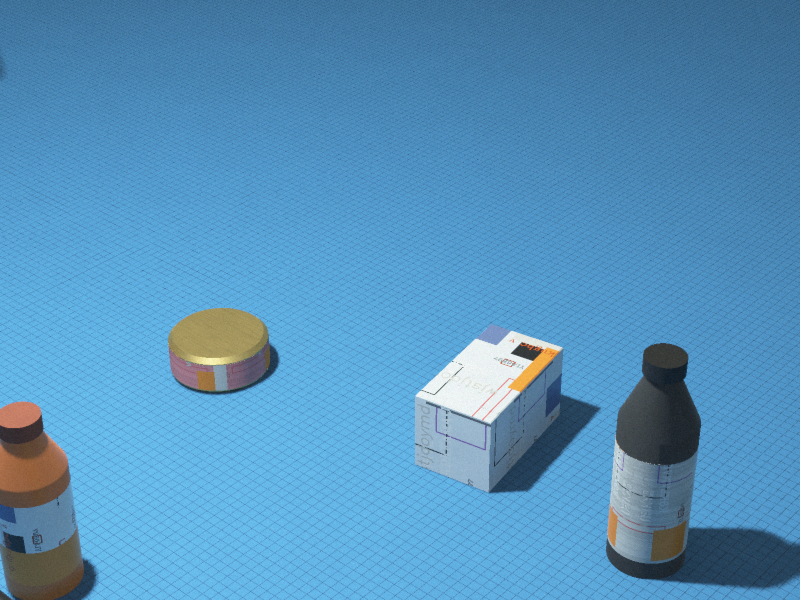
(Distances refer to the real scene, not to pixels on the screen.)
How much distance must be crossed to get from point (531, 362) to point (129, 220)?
515 millimetres

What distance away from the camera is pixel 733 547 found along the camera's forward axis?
1149 millimetres

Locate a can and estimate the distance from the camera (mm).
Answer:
(219, 350), 1307 mm

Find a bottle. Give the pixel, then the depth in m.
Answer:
[654, 469], 1.068 m

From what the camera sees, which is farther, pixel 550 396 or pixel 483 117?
pixel 483 117

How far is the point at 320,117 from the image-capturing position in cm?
176.2

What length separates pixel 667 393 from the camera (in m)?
1.05

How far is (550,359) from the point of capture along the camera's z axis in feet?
4.06

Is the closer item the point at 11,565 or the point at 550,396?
the point at 11,565

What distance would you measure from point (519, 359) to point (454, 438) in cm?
8.9

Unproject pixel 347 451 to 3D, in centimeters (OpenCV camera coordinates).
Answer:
(-4.2, 12.0, 124.8)

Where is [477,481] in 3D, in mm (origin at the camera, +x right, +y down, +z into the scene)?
(59, 139, 1203)

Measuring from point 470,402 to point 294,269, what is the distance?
34.9cm

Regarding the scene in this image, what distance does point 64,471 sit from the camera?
3.508 ft

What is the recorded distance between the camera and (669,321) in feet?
4.61

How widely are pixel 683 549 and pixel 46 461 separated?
17.72 inches

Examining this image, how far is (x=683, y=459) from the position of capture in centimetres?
106.8

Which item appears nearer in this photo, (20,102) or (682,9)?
(20,102)

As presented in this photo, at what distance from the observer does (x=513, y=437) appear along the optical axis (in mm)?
1214
